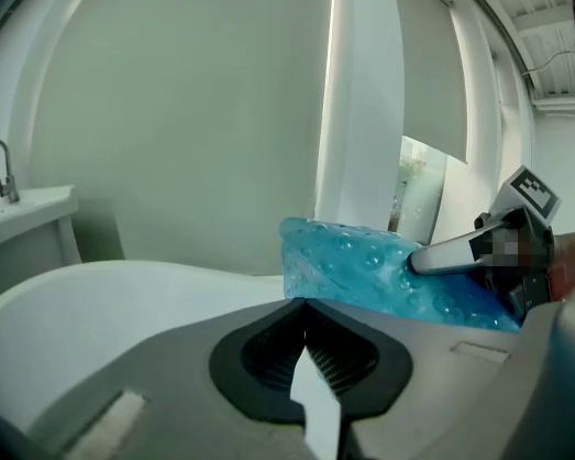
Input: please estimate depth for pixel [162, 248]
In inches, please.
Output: about 21.2in
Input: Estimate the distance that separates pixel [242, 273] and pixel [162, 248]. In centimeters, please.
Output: about 31.3cm
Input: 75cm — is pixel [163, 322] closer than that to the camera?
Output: yep
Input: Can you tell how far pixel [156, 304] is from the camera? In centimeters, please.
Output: about 31.5cm
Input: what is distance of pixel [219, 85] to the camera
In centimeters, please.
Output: about 41.4cm
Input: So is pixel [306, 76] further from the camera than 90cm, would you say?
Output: nope
